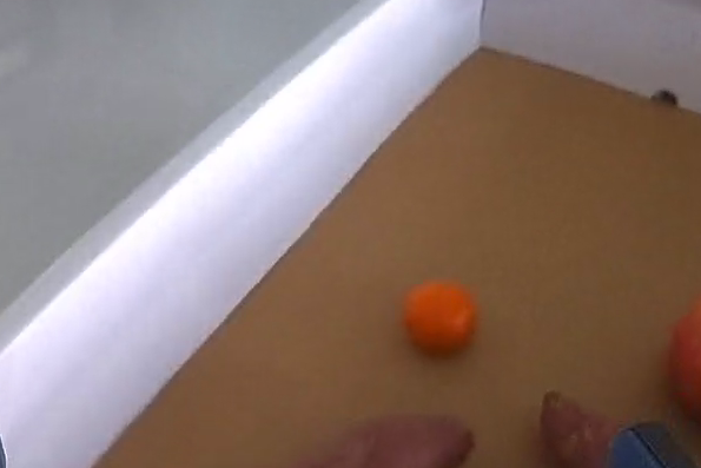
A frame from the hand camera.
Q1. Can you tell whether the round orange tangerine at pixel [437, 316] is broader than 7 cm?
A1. no

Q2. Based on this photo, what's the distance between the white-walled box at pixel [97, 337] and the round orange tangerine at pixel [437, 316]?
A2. 14.6 cm

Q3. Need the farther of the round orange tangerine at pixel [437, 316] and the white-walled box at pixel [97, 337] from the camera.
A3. the round orange tangerine

